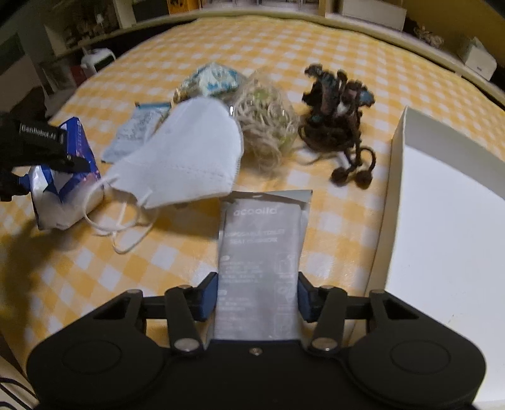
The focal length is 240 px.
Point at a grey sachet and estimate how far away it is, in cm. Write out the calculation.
Location: (260, 252)
Edges: (217, 263), (297, 270)
Apparent size = sqrt((297 - 217)^2 + (270 - 263)^2) = 80 px
True size: about 4.7 cm
Depth = focal length * true size / apparent size = 240 * 4.7 / 80 = 14.1 cm
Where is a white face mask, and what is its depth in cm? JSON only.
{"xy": [186, 158], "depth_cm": 17.3}
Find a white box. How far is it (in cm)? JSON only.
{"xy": [448, 227], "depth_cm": 18.3}
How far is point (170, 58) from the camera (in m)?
0.34
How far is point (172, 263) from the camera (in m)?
0.18
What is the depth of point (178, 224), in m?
0.20
